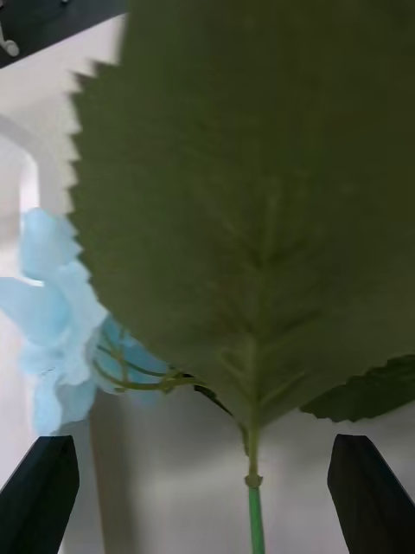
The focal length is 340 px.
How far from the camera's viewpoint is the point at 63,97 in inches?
10.89

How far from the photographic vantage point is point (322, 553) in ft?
0.434

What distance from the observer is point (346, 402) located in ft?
0.487

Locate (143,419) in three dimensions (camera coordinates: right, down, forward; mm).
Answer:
(-31, 71, 168)

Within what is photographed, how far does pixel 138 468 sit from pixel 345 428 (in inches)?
3.81

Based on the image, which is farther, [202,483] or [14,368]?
[14,368]

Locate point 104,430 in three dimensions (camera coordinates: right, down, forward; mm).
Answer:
(-51, 78, 170)

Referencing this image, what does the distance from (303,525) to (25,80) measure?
1.244 feet

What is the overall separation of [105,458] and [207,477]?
0.052 meters

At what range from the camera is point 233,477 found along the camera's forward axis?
14.9 cm

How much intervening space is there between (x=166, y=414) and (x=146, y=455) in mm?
21

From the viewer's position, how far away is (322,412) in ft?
0.489

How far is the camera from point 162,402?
168mm

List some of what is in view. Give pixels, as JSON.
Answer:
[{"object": "large leaf", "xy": [250, 199]}]

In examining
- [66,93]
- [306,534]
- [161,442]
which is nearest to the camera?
[306,534]

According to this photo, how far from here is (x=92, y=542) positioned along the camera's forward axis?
0.420ft

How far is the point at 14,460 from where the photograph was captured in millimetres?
170

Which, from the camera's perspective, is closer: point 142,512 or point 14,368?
point 142,512
